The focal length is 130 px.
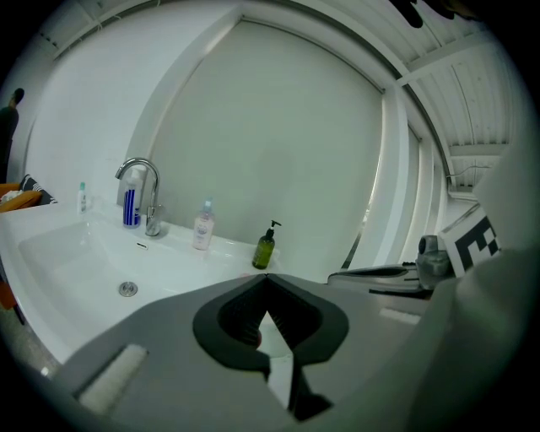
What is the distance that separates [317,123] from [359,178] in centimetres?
51.3

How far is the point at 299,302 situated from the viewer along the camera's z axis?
6.6 cm

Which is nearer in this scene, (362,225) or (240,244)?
(240,244)

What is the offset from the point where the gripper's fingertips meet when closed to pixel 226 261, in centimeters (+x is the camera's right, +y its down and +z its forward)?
(-14.9, 11.6, 31.7)

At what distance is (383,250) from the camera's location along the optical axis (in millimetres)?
760

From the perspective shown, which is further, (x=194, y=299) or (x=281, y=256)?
(x=281, y=256)

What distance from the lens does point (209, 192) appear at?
0.620 metres

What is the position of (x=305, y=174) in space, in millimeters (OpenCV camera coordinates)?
(231, -236, 724)

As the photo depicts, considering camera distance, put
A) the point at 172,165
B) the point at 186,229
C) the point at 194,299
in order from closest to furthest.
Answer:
the point at 194,299
the point at 186,229
the point at 172,165

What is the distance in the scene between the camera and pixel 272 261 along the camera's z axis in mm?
487

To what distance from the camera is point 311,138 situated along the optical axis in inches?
27.38

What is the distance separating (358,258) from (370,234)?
0.728ft

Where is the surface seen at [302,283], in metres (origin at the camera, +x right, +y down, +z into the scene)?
(0.027, 0.052, 0.087)

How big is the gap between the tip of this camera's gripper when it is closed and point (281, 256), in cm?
72.0

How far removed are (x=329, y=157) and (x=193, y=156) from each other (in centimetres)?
80.7

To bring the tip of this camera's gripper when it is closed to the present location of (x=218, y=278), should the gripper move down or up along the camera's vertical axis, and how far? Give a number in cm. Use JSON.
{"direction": "down", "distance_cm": 15.7}

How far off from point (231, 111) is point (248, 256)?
732 millimetres

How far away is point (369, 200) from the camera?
90.4 centimetres

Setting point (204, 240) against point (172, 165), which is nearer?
point (204, 240)

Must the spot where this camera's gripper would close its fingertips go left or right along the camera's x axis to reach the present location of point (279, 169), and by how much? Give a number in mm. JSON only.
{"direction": "right", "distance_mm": 67}

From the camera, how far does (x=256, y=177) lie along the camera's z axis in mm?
663

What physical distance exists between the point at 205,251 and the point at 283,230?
465 mm

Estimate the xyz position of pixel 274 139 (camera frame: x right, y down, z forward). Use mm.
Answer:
(47, -411, 648)

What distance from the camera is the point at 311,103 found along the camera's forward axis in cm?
65.3

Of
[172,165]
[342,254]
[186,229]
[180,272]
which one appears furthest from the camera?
[342,254]

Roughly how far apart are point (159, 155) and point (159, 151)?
23 mm

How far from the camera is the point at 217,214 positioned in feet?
2.125
